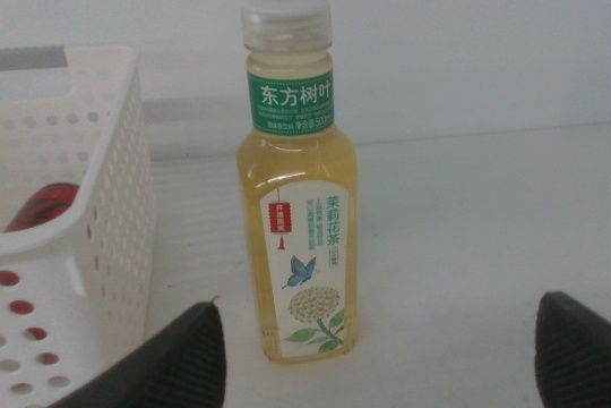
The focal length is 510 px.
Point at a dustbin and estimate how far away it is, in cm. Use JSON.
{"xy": [96, 228], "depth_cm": 22.7}
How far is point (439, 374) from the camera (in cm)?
31.1
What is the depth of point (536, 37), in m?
0.560
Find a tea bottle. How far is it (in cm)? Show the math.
Position in the image: (300, 197)
Endpoints: (241, 183), (356, 178)
Apparent size = √((356 − 241)² + (183 − 178)²) = 115 px
Actual size ≈ 5.6 cm
Depth = focal length × actual size / apparent size = 510 × 5.6 / 115 = 24.8 cm
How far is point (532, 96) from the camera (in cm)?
60.0
